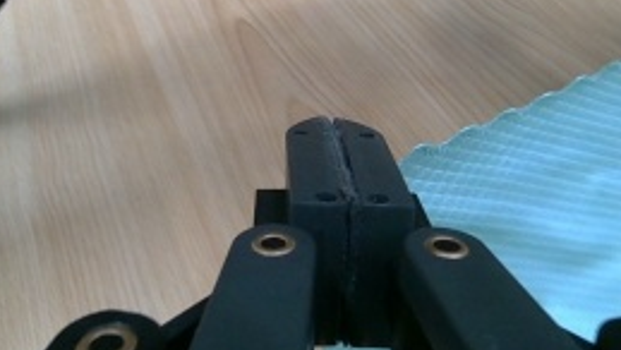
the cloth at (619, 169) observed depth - 19.7 centimeters
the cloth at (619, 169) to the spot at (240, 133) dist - 14.2 centimeters
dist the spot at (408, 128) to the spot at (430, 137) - 0.9 centimeters
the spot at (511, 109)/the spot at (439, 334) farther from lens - The spot at (511, 109)
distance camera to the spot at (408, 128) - 20.9 centimeters
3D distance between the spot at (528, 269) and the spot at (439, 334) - 12.5 centimeters
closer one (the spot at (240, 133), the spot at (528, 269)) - The spot at (528, 269)
